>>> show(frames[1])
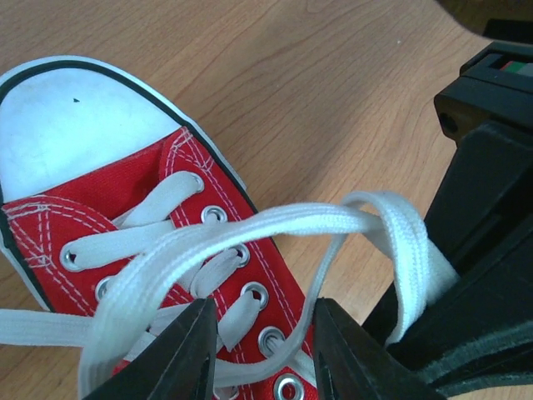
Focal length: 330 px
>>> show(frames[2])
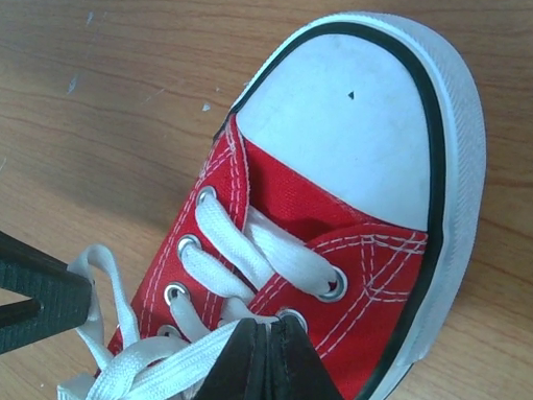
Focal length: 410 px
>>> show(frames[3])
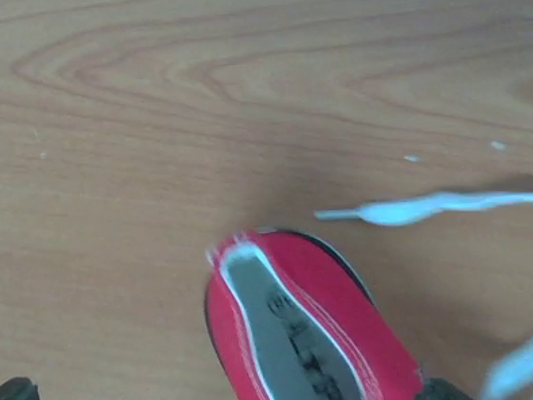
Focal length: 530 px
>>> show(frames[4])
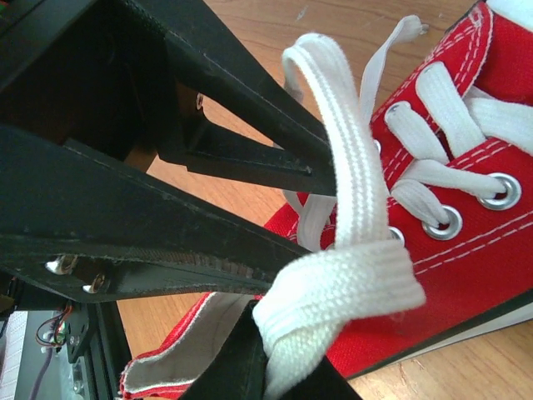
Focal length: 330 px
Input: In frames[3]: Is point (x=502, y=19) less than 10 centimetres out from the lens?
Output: No.
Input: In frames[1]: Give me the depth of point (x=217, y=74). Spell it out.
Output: Nineteen centimetres.
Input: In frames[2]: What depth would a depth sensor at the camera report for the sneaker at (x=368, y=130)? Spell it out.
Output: Ten centimetres.
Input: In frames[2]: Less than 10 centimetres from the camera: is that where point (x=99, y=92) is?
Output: No.
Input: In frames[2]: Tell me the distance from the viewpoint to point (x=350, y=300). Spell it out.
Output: Eleven centimetres.
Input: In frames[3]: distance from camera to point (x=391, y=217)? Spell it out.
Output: Twenty-four centimetres.
